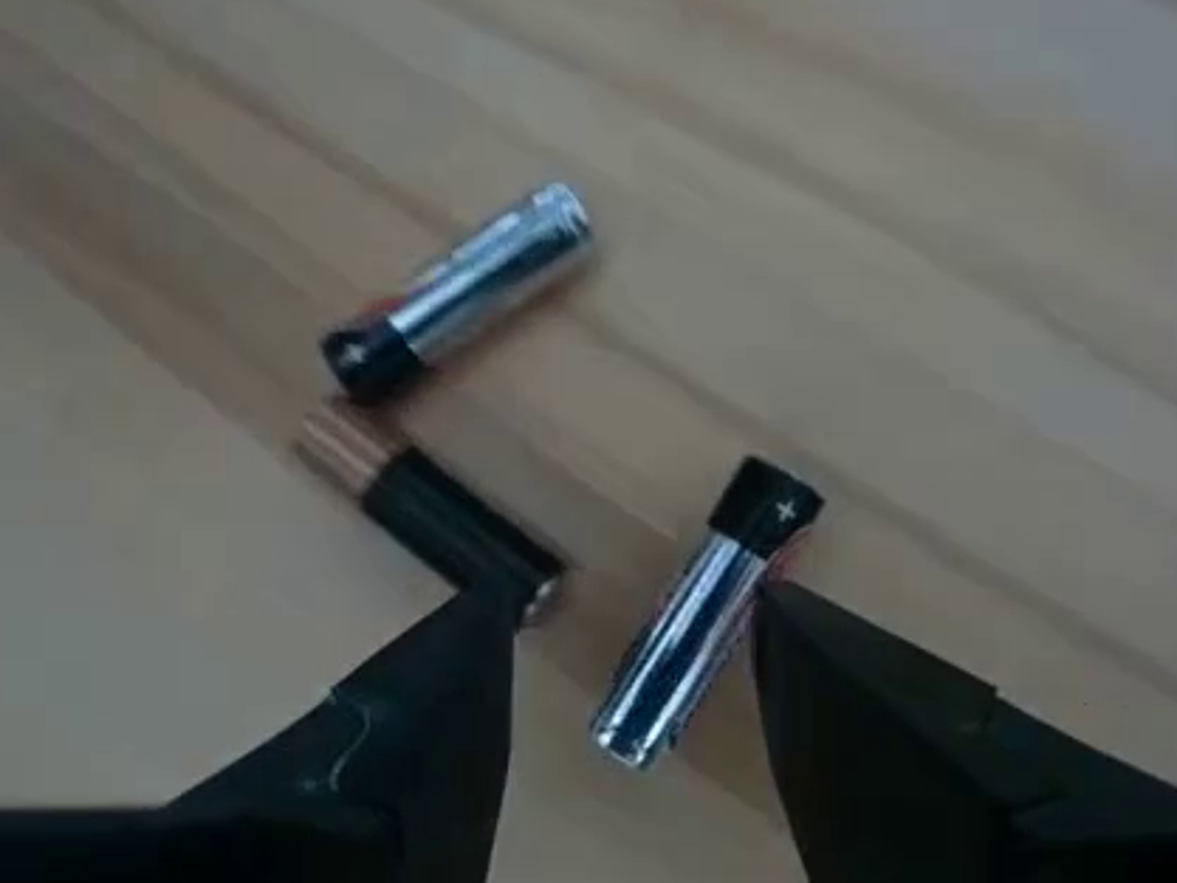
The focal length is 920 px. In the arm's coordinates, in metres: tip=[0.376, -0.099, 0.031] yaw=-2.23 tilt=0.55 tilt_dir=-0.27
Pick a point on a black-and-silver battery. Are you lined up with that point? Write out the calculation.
Black-and-silver battery: at (771, 503)
Spot straight below the gripper: (666, 600)
Error right in the picture ~ 0.016 m
Error up in the picture ~ 0.015 m
Picture right, in the arm's axes = (cos(yaw), sin(yaw)) = (cos(-2.23), sin(-2.23)) = (-0.612, -0.790)
Picture up, in the arm's axes = (-sin(yaw), cos(yaw)) = (0.790, -0.612)
Move = error right * picture right + error up * picture up = 0.016 * (-0.612, -0.790) + 0.015 * (0.790, -0.612) = (0.002, -0.022) m
Goal = tip + move = (0.376, -0.099) + (0.002, -0.022) = (0.378, -0.121) m
Length of the move = sqrt(0.002**2 + (-0.022)**2) = 0.022 m
Lined up (within 0.02 m)? 0.022 >= 0.02, so no
